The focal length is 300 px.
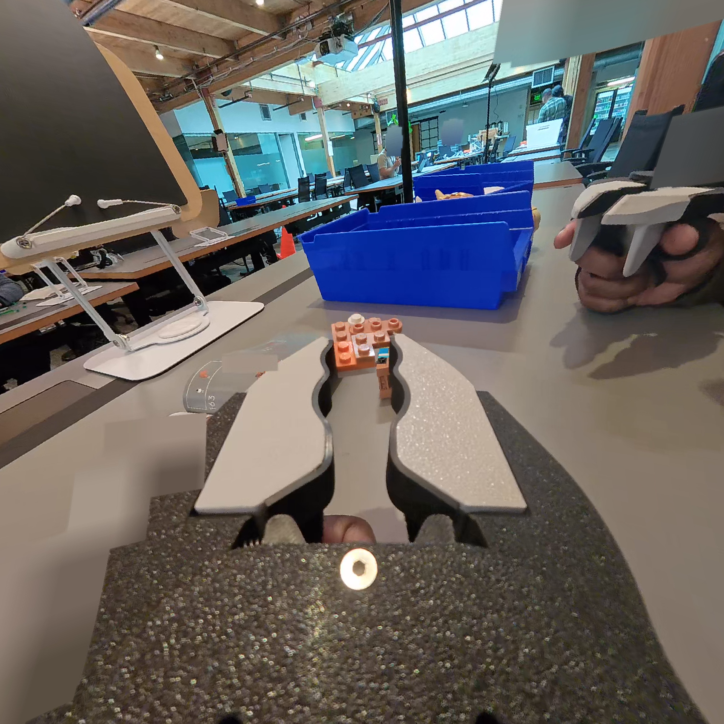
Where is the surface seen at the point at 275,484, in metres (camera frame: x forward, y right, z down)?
(0.068, -0.019, 0.027)

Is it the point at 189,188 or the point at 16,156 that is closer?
the point at 16,156

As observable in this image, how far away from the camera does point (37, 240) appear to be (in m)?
0.335

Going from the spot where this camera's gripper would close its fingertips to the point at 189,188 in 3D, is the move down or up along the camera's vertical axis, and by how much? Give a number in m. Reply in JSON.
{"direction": "up", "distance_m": 0.278}

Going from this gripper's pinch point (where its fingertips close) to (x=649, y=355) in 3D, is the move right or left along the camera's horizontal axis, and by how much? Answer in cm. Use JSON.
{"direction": "right", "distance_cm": 24.4}

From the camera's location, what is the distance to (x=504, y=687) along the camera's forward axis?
0.038m

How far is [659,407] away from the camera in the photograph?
8.33 inches

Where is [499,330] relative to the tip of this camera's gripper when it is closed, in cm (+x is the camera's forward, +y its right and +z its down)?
(18.7, 15.0, -2.5)

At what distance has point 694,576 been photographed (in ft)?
0.439

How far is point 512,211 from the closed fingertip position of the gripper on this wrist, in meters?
0.451

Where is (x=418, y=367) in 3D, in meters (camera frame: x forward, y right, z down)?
(0.105, 0.019, 0.002)

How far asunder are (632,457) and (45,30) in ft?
2.471

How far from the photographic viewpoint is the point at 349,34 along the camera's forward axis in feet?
15.687

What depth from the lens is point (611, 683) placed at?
0.127ft

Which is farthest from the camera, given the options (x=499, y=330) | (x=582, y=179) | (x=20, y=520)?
(x=582, y=179)

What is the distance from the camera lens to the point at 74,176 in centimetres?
37.9

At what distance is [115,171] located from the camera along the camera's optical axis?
0.415m

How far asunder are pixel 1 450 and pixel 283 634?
0.420 meters

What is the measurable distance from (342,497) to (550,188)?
6.170 feet

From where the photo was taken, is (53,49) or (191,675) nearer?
(191,675)

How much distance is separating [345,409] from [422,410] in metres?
0.181

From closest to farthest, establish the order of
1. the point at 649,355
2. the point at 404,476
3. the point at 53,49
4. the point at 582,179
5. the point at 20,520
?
1. the point at 404,476
2. the point at 20,520
3. the point at 649,355
4. the point at 53,49
5. the point at 582,179

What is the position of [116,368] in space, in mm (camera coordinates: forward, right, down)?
(396, -320, 8)

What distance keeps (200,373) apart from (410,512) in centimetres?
26.5

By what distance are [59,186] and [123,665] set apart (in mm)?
531

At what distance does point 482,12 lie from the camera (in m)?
4.990

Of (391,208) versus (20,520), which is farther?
(391,208)
